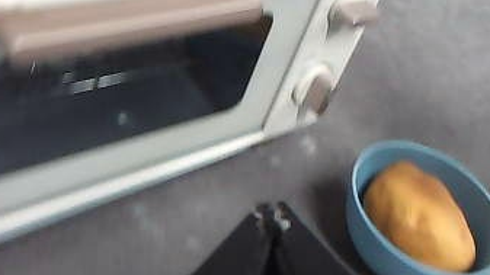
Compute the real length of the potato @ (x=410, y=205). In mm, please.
The longest side of the potato @ (x=410, y=205) is approximately 90 mm.
